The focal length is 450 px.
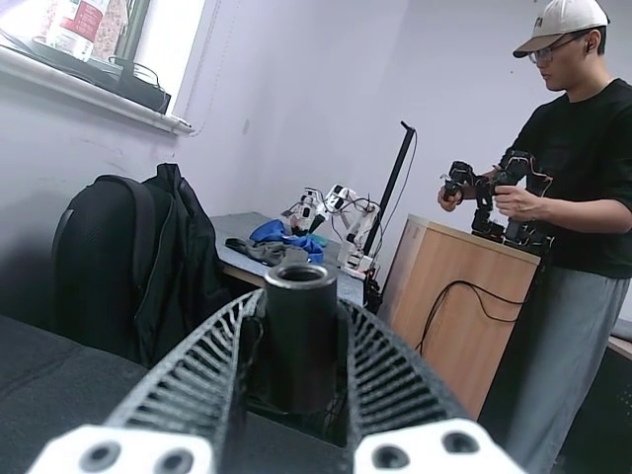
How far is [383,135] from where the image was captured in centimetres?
194.2

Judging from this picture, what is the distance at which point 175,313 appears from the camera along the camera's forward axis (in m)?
0.777

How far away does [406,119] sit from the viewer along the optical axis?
1938 millimetres

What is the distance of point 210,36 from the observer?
3.968ft

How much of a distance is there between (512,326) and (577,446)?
2.671ft

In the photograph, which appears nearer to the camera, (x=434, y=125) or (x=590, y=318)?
(x=590, y=318)

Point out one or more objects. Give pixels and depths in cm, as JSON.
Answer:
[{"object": "dark sleeve", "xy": [298, 341], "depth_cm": 11.8}]

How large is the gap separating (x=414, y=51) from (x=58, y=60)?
152.8cm

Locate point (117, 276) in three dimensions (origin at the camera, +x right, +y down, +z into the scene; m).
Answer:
(-0.279, 0.065, 0.645)

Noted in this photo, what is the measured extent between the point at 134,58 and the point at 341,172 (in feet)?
3.608

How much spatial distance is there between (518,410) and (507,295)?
31.6 cm

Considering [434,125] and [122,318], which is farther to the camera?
[434,125]

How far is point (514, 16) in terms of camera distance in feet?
6.247

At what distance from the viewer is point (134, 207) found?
0.670m

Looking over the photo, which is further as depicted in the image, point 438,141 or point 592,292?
point 438,141

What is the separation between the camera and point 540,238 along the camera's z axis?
1.090 m

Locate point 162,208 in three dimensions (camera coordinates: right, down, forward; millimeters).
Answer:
(-249, -36, 747)

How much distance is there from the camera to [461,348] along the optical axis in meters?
1.057
